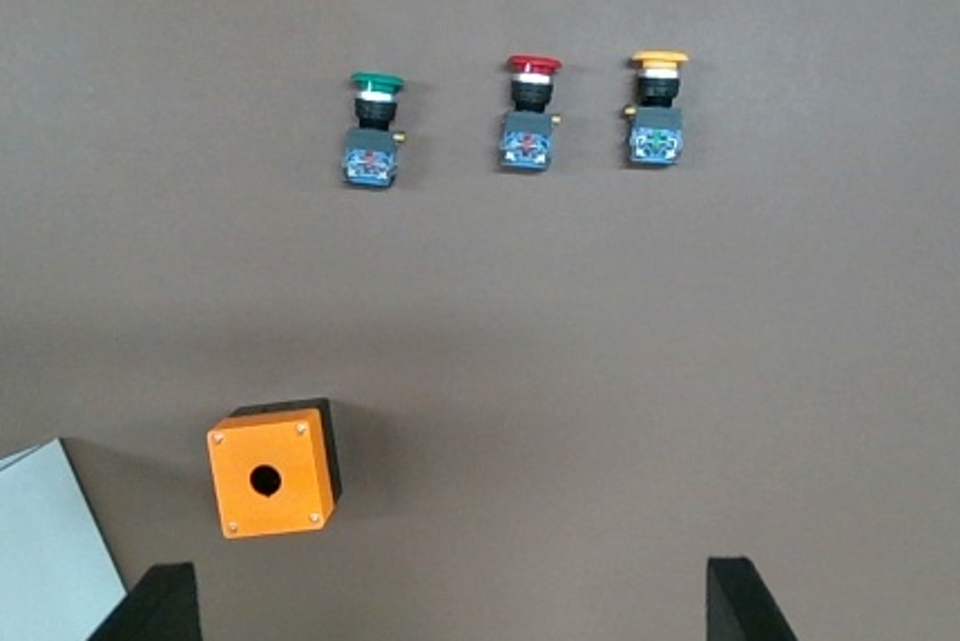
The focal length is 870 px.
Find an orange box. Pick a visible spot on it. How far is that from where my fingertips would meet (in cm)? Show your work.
Where the fingertips would meet: pixel (452, 574), depth ≈ 16.4 cm
Orange box: pixel (273, 452), depth ≈ 59.1 cm
Ahead = object depth - fingertip depth = 59.1 - 16.4 = 42.7 cm
Right of the fingertips ≈ -15.1 cm
Down from the fingertips ≈ 7.2 cm
Straight-line distance = √(ahead² + right² + down²) = √(42.7² + (-15.1)² + 7.2²) = 45.9 cm
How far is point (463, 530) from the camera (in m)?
0.66
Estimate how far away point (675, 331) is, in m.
0.64
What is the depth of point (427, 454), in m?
0.65
